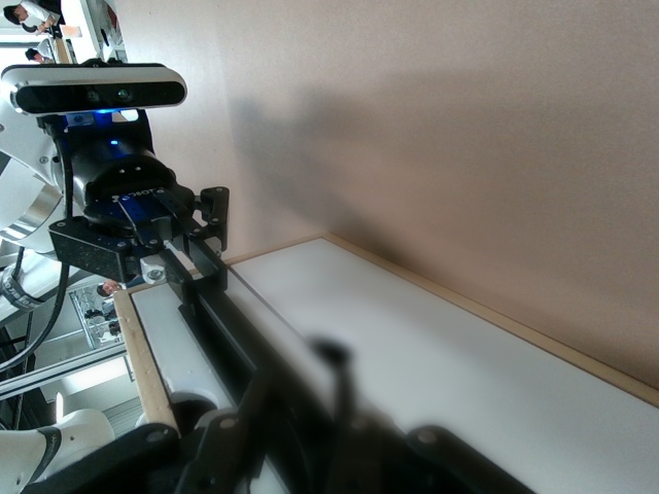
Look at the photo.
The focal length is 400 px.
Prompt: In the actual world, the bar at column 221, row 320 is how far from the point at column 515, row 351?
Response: approximately 152mm

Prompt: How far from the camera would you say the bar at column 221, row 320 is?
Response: approximately 204mm

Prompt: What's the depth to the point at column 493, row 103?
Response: approximately 213mm

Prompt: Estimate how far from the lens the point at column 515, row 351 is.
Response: approximately 204mm

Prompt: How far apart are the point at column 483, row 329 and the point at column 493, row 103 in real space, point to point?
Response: approximately 125mm

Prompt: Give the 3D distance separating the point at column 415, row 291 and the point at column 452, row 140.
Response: approximately 103mm

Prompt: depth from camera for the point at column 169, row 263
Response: approximately 266mm

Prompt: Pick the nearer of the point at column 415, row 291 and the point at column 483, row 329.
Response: the point at column 483, row 329

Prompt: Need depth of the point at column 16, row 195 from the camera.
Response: approximately 383mm

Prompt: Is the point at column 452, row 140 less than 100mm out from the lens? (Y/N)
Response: N

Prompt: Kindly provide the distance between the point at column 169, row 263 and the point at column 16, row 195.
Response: approximately 238mm

